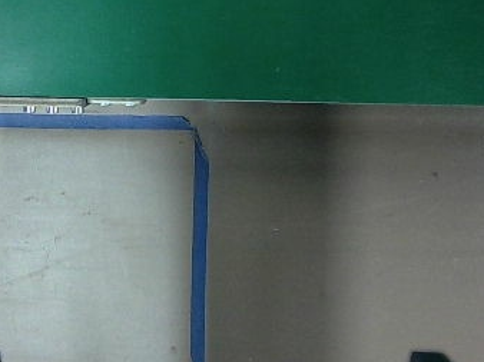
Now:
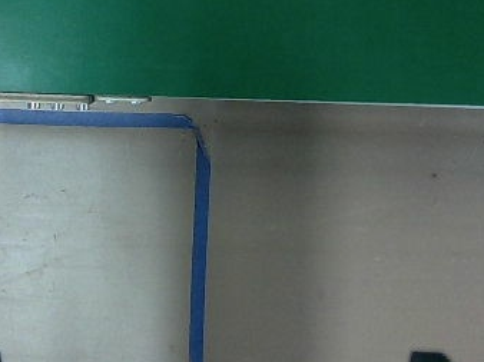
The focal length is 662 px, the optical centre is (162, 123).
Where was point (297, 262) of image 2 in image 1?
[297, 263]
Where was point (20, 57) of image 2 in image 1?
[15, 62]
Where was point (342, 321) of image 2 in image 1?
[344, 321]
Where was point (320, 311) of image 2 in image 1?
[321, 311]
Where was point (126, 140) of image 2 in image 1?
[125, 143]
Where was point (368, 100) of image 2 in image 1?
[363, 100]
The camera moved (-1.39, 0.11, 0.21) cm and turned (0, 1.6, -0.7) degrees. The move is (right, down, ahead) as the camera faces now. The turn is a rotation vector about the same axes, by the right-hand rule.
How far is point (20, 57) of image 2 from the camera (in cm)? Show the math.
Match in image 1: (15, 62)
Lens distortion: small
Corrected for the turn = (15, 62) rotated by (0, -1.6, 0.7) degrees = (-4, 60)
Shift in x = -4 - 20 = -24 px
Pixels from centre = -4 - 162 = -166 px
Depth = (focal length · move right - pixels from centre · move ahead) / shift = (662 · (-1.39) - (-166) · 0.21) / (-24) = (-920.18 - (-34.86)) / (-24) = -885.32 / (-24) = 36.9 cm
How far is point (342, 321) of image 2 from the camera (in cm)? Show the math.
Match in image 1: (344, 321)
Lens distortion: small
Corrected for the turn = (344, 321) rotated by (0, -1.6, 0.7) degrees = (322, 322)
Shift in x = 322 - 342 = -20 px
Pixels from centre = 322 - 162 = 160 px
Depth = (focal length · move right - pixels from centre · move ahead) / shift = (662 · (-1.39) - 160 · 0.21) / (-20) = (-920.18 - 33.6) / (-20) = -953.78 / (-20) = 47.7 cm
